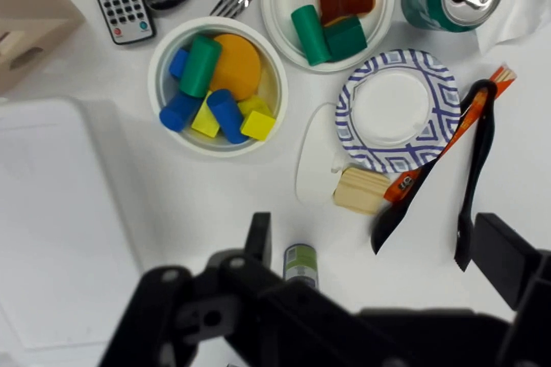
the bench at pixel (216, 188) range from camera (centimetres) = 52.9
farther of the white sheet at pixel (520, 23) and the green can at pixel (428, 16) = white sheet
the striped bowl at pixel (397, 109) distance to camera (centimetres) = 48.3
